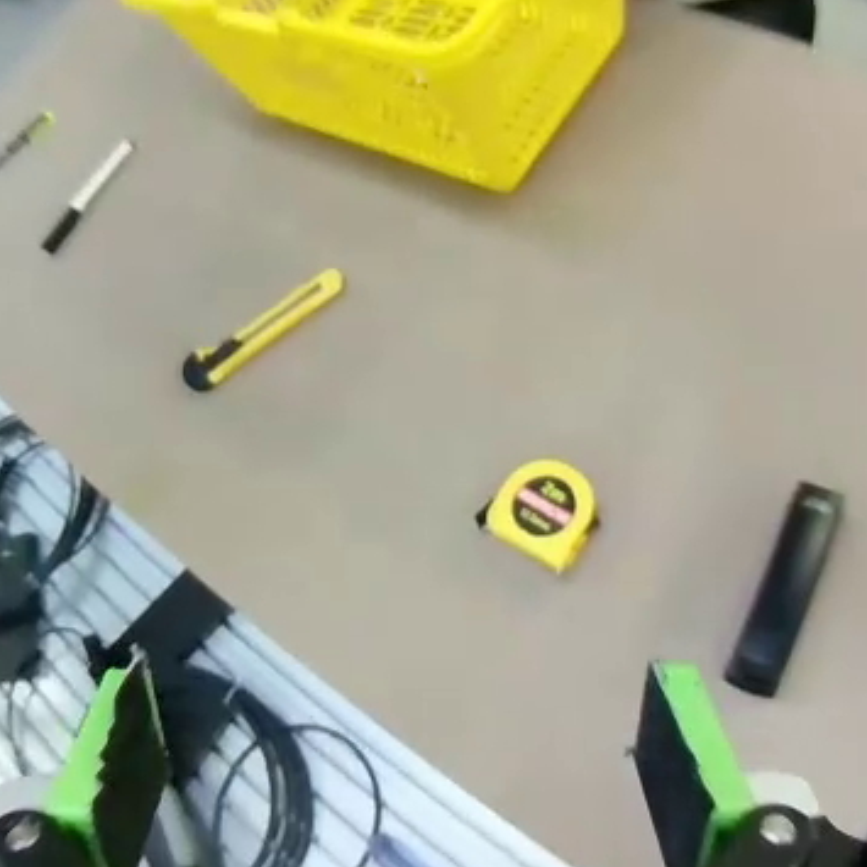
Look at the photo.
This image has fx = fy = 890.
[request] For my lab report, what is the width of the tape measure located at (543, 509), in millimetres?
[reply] 61
